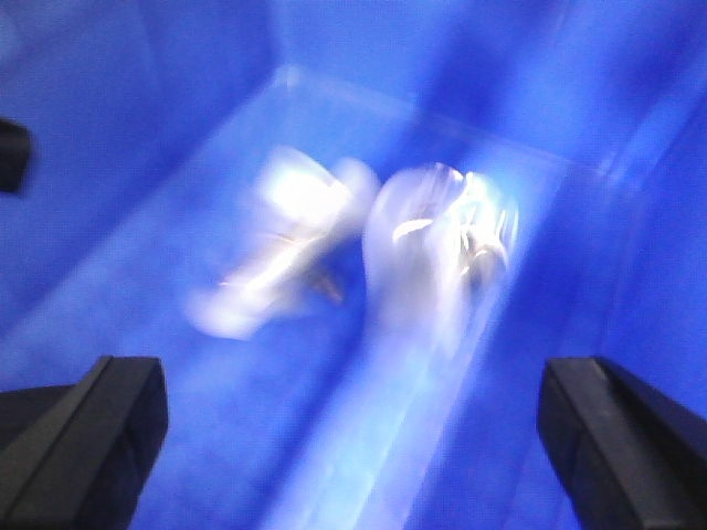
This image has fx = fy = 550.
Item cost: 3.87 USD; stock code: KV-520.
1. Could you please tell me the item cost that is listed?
The listed item cost is 3.87 USD.
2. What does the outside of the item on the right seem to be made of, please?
It seems to be made of shiny, clear plastic.
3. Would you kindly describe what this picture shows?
A blurry close-up shows two pale, shiny items inside a blue bin, with dark gripper fingers at the edges of the view.
4. In this image, is the blue box at <133, 133> over 720 mm away from the camera? Answer yes or no.
No
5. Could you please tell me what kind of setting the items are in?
The items are lying at the bottom of what looks like a blue bin.
